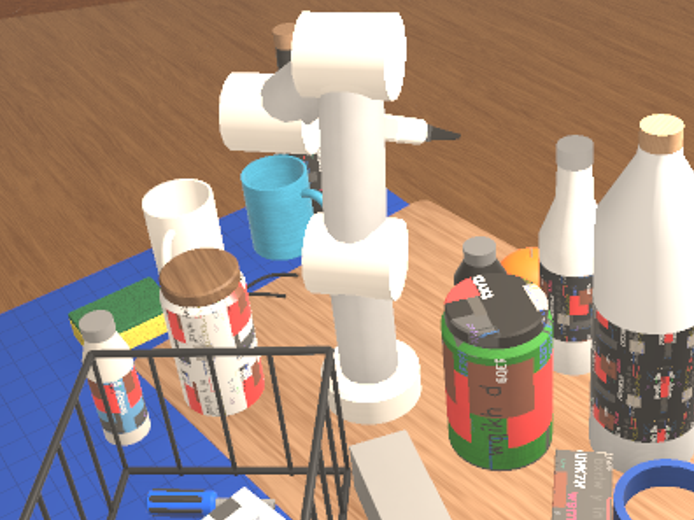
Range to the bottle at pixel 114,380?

That's 39.1in.

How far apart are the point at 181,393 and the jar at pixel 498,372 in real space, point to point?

Roughly 13.5in.

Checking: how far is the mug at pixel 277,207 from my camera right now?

Around 47.5in.

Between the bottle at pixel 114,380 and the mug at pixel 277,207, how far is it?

That's roughly 11.7in.

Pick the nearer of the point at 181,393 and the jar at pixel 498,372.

The jar at pixel 498,372 sits closer.

